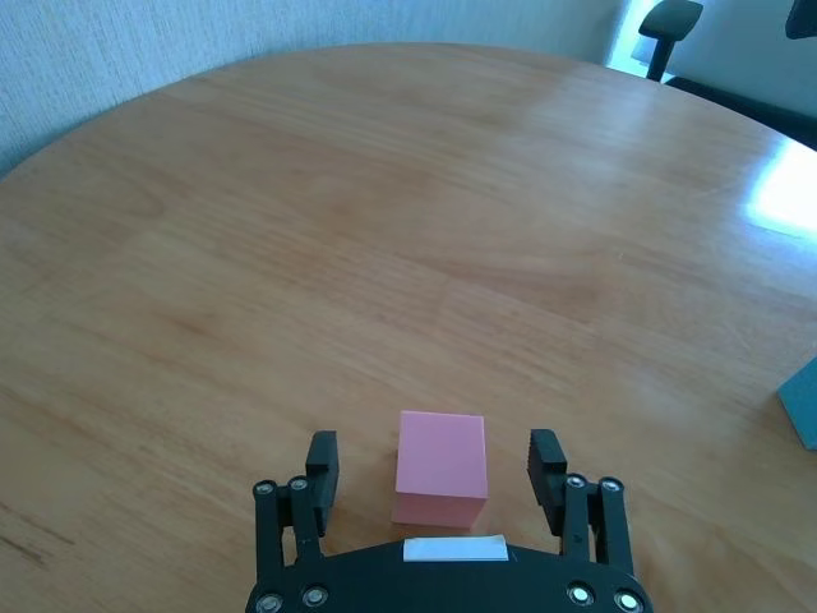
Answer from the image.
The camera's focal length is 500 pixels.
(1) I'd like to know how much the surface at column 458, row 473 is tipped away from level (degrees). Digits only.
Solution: 1
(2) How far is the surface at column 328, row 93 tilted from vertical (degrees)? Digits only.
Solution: 90
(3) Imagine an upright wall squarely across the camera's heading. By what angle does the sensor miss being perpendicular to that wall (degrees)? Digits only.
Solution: 41
